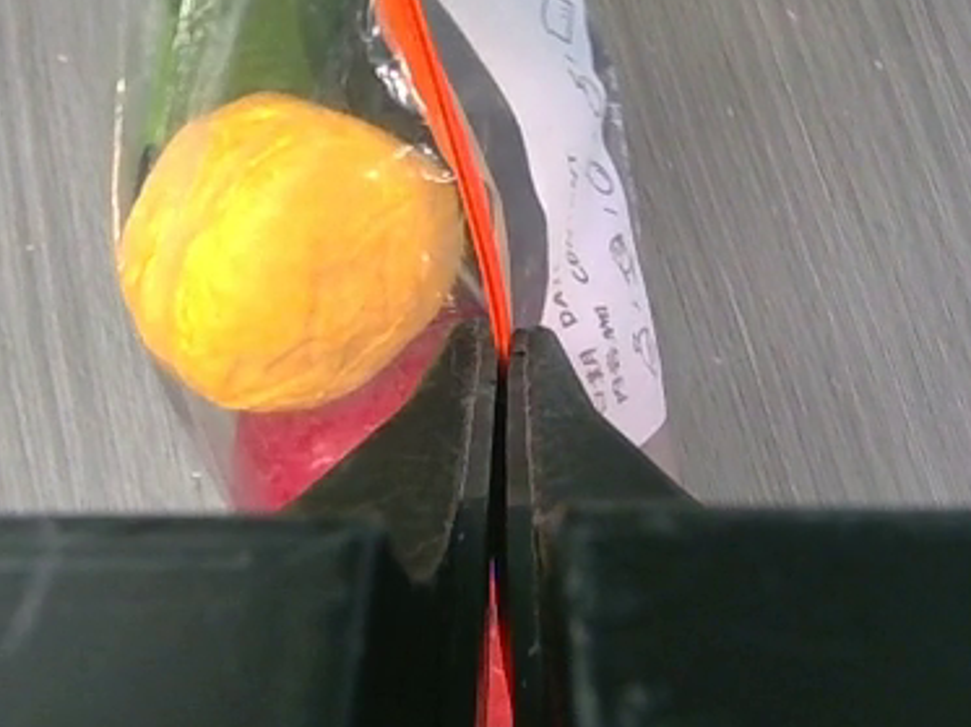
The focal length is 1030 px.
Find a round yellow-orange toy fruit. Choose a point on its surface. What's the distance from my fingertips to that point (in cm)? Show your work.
Where the fingertips would meet: pixel (502, 343), depth ≈ 14.9 cm
Round yellow-orange toy fruit: pixel (290, 241), depth ≈ 17.3 cm
Ahead = object depth - fingertip depth = 17.3 - 14.9 = 2.4 cm
Right of the fingertips ≈ -3.6 cm
Down from the fingertips ≈ -1.4 cm
Total distance = √(ahead² + right² + down²) = √(2.4² + (-3.6)² + (-1.4)²) = 4.5 cm
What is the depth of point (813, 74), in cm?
42.9
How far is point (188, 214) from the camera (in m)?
0.180
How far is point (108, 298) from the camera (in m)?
0.378
